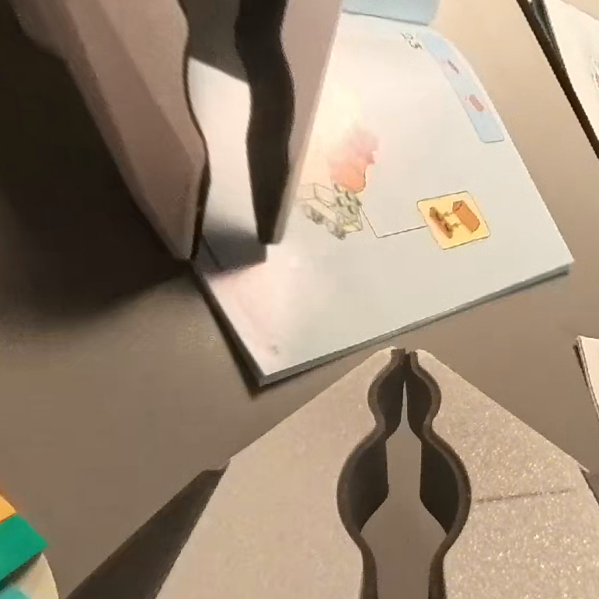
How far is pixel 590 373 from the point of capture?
0.233 m

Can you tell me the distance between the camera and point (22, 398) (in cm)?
13.4

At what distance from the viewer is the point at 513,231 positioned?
0.832ft

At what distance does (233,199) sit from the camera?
0.187 meters

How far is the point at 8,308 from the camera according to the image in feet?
0.469

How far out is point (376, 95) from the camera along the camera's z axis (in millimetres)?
246

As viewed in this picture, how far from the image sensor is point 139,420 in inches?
5.58

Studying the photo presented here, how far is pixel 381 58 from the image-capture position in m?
0.260
